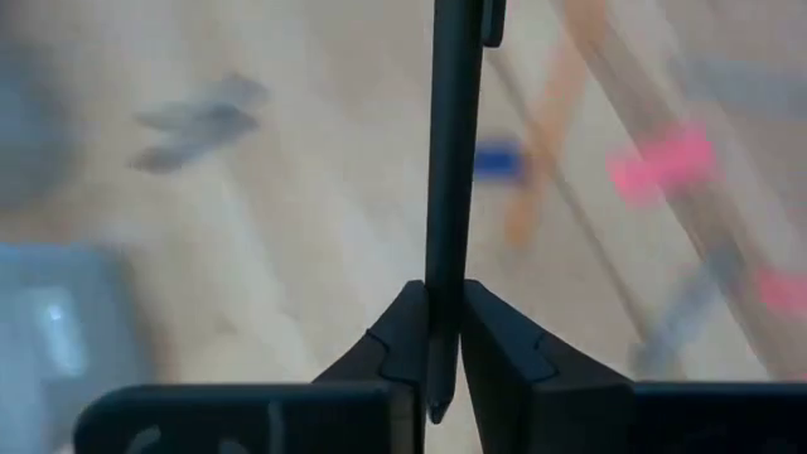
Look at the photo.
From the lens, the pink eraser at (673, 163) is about 8.7in away.
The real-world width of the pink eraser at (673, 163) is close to 1.2in.
